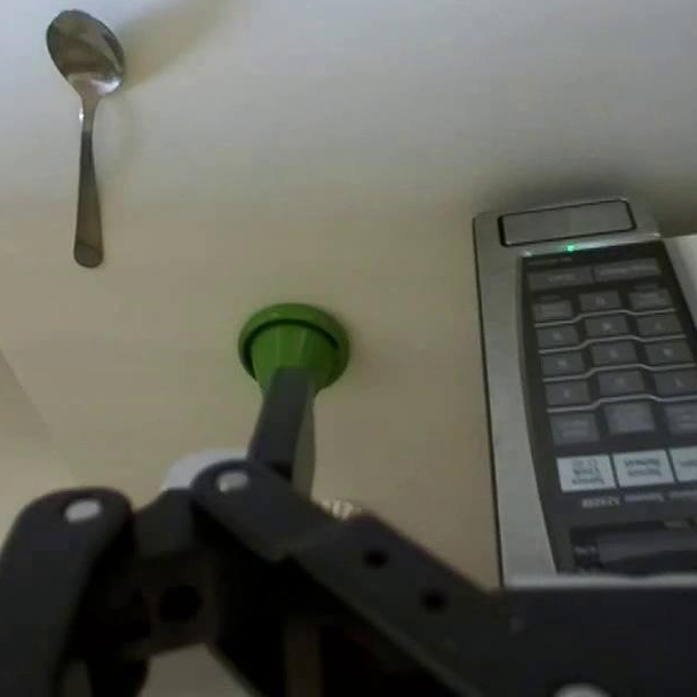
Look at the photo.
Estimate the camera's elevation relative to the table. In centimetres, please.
39.2cm
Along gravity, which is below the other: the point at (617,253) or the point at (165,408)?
the point at (165,408)
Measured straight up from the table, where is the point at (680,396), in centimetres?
16.4cm
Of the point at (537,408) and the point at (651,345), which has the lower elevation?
the point at (651,345)
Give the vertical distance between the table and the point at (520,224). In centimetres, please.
3.8cm
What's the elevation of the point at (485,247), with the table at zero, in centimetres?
5.6cm
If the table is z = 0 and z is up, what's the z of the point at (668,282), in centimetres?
9.6cm
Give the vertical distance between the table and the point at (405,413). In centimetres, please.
0.0cm
